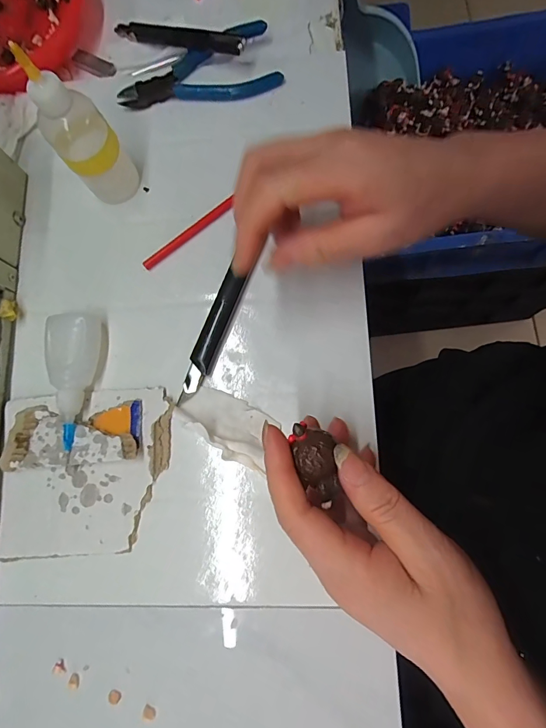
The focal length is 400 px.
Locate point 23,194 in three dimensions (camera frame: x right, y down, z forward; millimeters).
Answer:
(-193, -131, 305)

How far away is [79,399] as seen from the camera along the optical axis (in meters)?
0.262

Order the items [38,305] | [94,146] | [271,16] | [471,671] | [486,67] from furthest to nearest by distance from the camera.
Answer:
[486,67] → [271,16] → [38,305] → [94,146] → [471,671]

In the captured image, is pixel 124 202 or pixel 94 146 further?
pixel 124 202

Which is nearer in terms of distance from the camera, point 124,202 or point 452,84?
point 124,202

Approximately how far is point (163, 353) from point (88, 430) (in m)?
0.070

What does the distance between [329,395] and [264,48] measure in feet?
0.937

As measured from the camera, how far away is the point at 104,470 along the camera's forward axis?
26.1 cm

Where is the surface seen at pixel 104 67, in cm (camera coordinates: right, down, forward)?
(-14.0, -24.7, 32.9)

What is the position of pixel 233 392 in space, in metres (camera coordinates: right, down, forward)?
(-0.027, 0.019, 0.268)

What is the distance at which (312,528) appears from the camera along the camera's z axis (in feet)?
0.585

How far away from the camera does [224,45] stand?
11.84 inches

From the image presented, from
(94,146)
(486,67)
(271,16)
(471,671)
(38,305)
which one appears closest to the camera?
(471,671)

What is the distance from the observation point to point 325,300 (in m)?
0.273

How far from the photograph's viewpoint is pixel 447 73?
0.690 metres

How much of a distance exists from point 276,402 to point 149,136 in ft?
0.750

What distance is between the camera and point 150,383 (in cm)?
27.3

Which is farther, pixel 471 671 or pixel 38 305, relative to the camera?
pixel 38 305

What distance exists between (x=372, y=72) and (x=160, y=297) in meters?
0.662

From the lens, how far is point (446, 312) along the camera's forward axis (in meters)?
0.890

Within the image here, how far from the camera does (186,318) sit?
0.278 meters

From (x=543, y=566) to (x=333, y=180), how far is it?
0.252 meters

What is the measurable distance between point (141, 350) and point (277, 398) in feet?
0.336
